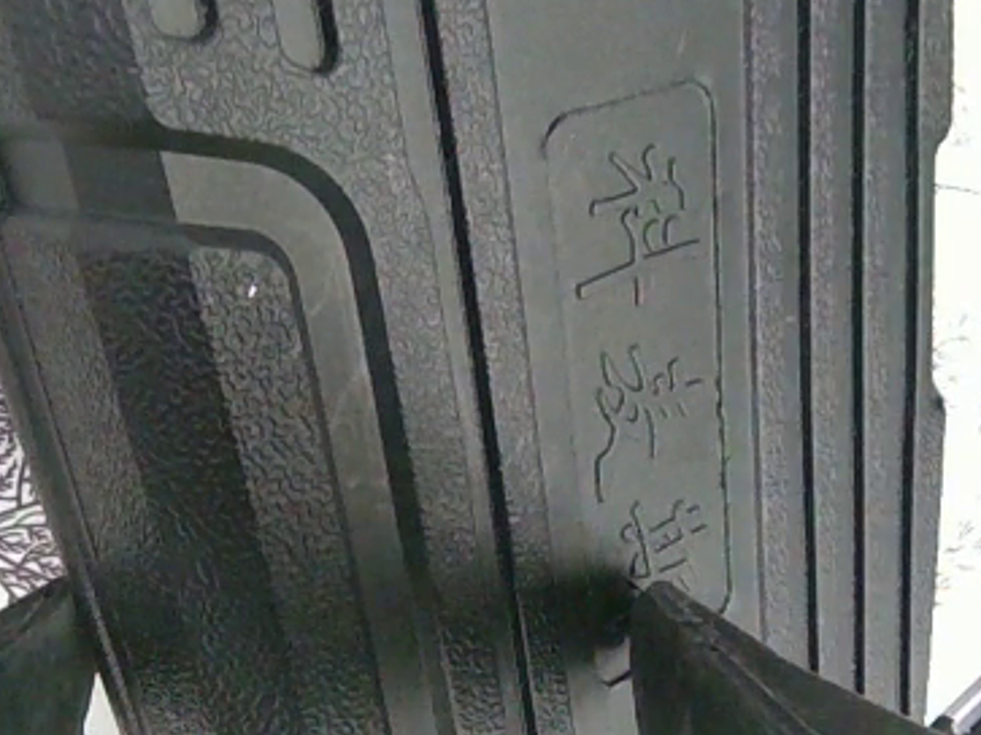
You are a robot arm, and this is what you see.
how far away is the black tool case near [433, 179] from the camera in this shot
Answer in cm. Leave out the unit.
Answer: 10.9
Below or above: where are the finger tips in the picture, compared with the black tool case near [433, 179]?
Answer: below
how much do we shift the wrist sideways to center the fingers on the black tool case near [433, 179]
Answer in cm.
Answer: right: 0.9
